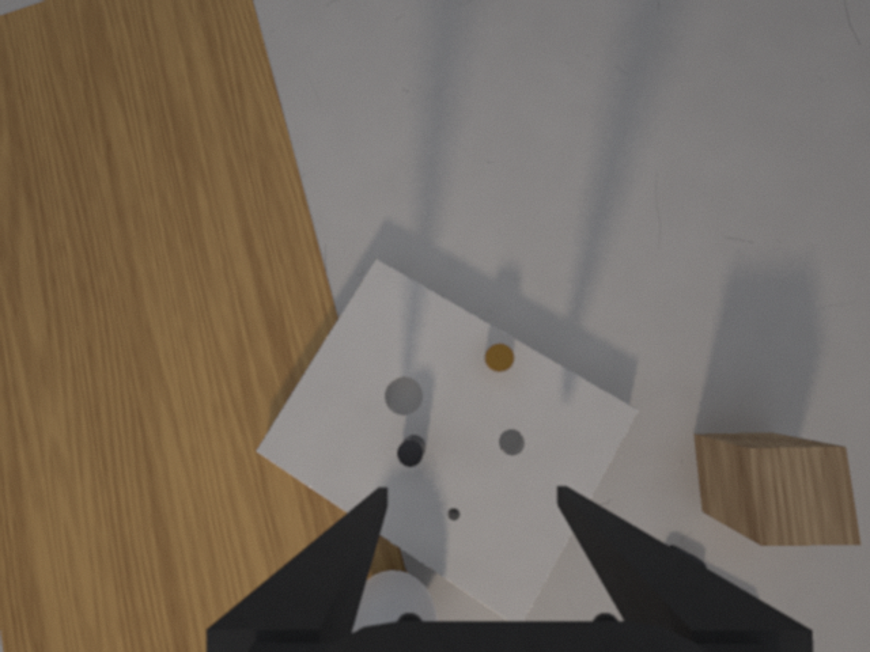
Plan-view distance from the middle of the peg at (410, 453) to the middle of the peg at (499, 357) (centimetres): 5.8 cm
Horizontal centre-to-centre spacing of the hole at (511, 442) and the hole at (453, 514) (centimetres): 4.2 cm
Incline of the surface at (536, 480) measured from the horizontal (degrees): 0 deg
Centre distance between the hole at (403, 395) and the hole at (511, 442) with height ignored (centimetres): 5.5 cm
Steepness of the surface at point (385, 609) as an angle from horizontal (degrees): 47 deg
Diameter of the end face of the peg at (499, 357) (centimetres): 1.3 cm
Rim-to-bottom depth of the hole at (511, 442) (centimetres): 0.9 cm
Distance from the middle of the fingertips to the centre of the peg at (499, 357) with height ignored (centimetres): 5.9 cm
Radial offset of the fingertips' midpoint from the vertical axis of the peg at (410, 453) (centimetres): 3.0 cm
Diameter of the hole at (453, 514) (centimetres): 0.6 cm
